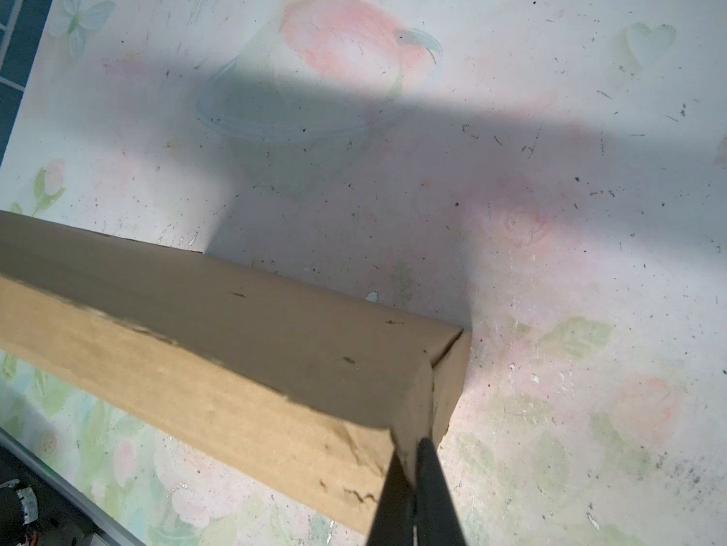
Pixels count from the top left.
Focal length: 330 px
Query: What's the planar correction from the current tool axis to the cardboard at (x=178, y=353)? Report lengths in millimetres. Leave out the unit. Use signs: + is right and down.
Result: (-71, -20)
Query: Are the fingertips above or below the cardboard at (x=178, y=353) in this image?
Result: below
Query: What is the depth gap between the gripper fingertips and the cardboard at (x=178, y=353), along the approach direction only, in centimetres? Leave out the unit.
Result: 1.8
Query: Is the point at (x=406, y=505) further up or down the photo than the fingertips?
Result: down
